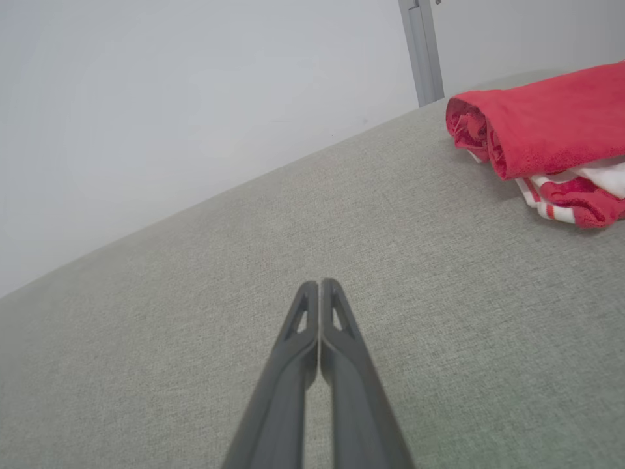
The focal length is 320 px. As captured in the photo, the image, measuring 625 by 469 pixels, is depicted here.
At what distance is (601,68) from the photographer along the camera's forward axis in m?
0.242

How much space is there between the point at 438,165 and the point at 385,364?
0.191 metres

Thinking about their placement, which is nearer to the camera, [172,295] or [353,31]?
[172,295]

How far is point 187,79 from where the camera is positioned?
1.767ft

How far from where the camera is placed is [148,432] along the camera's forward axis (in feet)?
0.654

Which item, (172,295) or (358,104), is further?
(358,104)

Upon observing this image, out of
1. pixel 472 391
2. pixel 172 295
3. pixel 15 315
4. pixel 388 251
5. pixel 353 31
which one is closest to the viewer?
pixel 472 391

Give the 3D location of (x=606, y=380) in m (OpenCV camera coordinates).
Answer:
(0.125, 0.062, 0.131)

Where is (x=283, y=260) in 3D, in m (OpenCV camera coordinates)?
(-0.023, 0.022, 0.264)

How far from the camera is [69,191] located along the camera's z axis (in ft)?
2.029

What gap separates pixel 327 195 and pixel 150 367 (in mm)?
209

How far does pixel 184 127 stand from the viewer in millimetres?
580

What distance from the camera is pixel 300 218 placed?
11.90 inches

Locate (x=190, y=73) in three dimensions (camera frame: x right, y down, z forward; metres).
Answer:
(-0.204, -0.271, 0.534)

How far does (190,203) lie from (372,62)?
1.443 feet

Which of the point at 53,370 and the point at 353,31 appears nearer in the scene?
the point at 53,370

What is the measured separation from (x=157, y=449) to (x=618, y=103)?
382 millimetres

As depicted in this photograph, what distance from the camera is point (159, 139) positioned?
58.6 cm

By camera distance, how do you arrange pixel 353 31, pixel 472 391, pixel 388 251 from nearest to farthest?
pixel 472 391
pixel 388 251
pixel 353 31

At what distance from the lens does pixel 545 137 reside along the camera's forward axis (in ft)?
0.652

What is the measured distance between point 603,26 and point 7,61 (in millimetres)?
1063

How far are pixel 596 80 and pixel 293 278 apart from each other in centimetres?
27.8

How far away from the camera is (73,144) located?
1.878 feet
